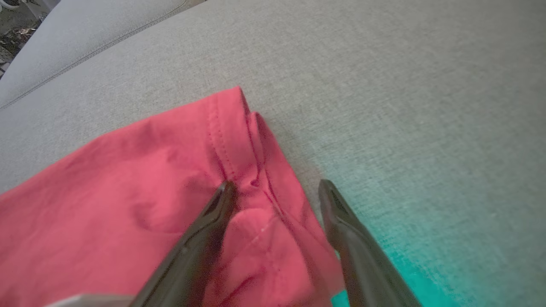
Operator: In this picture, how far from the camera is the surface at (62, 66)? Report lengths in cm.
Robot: Somewhere near 41.0 cm.
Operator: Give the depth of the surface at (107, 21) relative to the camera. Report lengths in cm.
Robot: The camera is 41.8 cm from the surface at (107, 21).
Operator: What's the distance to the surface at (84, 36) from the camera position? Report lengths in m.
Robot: The depth is 0.416 m.
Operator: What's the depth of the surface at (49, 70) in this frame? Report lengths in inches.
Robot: 16.2 in.
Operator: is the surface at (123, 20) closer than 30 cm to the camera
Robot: Nope
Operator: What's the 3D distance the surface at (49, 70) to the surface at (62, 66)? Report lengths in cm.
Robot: The distance is about 3.1 cm.
